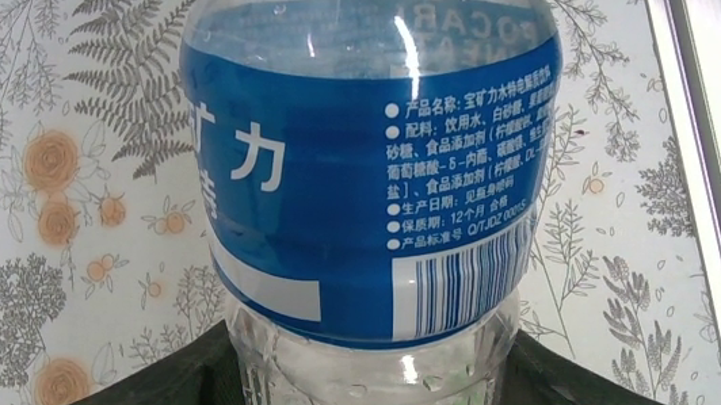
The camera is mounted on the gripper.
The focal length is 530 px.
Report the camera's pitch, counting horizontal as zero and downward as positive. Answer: 77°
